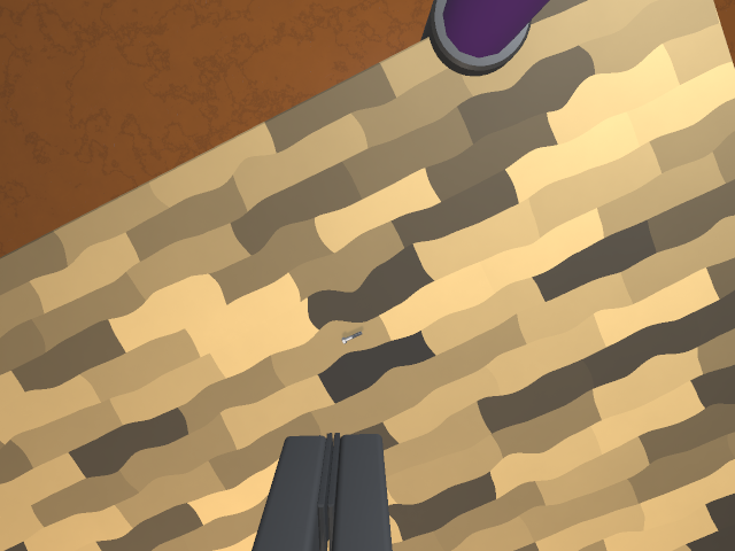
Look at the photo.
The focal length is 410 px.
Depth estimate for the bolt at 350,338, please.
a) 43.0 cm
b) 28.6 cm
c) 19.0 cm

a

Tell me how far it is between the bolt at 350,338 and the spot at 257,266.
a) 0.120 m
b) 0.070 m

a

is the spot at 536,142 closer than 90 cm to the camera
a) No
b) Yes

b

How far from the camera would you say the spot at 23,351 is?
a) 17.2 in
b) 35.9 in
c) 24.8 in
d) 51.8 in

a

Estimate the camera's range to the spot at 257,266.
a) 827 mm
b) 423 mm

b

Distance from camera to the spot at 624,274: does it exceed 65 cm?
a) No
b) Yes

a

